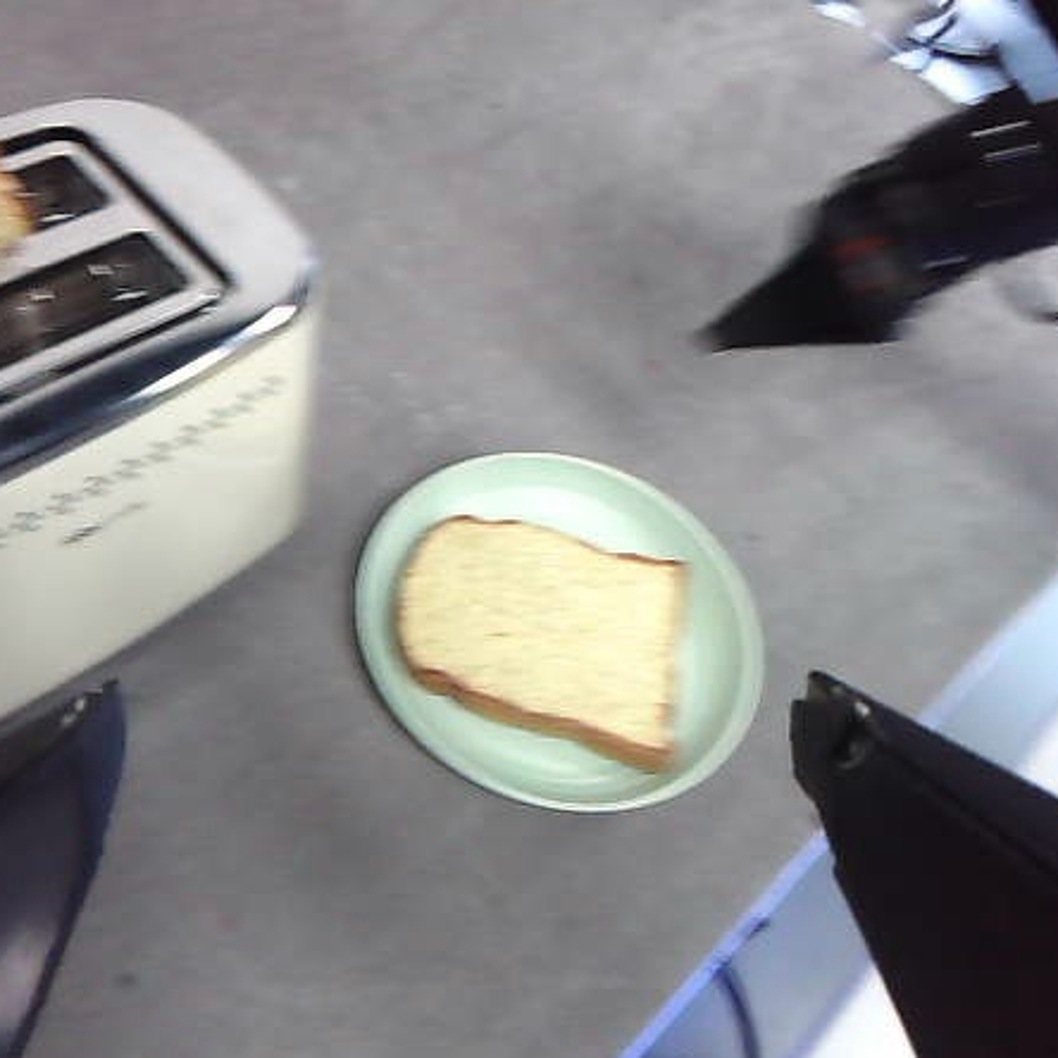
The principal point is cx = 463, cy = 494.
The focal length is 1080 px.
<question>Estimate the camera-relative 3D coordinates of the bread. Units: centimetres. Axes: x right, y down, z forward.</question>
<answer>(4.1, 7.0, 54.1)</answer>
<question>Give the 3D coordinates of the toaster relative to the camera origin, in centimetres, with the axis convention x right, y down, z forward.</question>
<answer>(-15.5, 1.8, 39.7)</answer>
